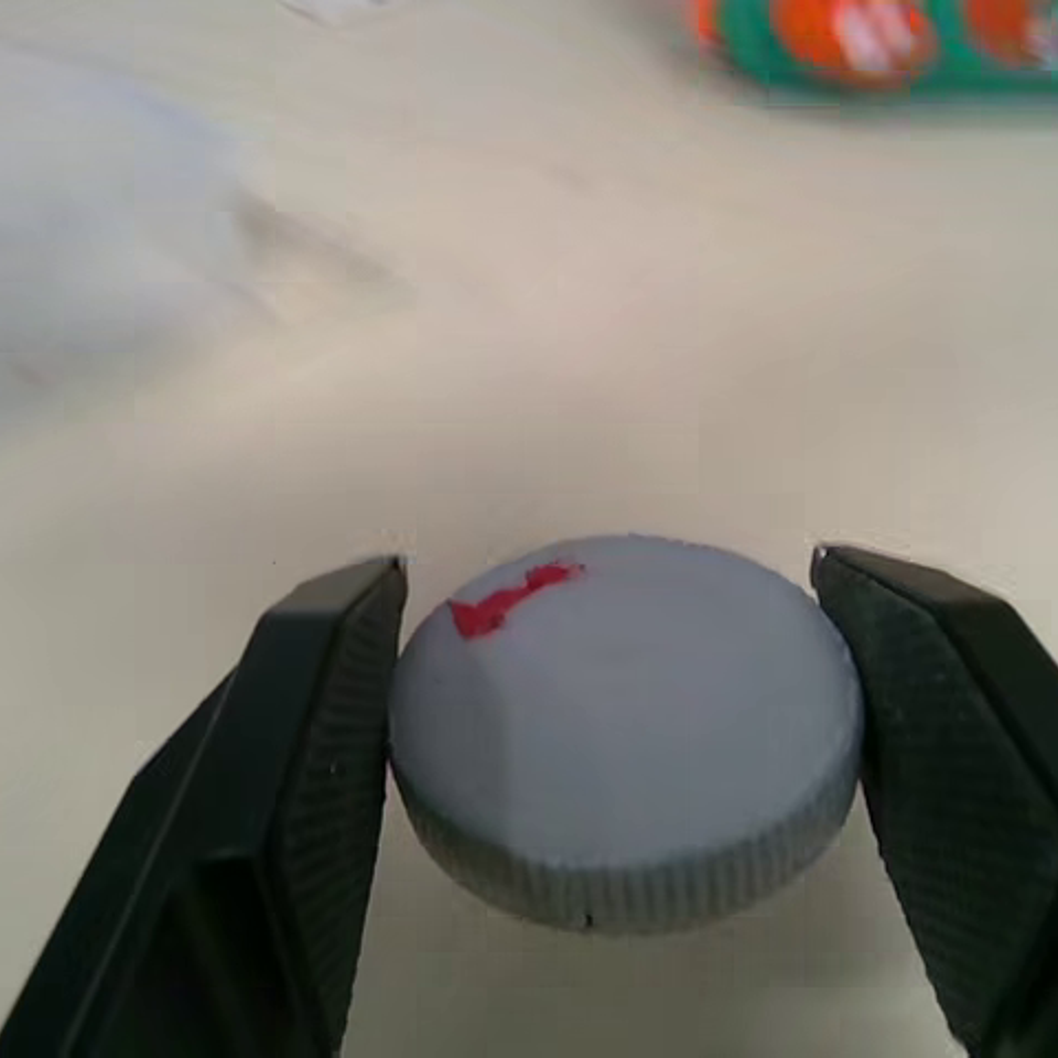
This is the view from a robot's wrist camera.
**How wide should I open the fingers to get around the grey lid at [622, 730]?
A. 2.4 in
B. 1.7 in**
B

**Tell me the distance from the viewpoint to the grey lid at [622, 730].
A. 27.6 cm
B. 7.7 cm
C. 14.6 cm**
B

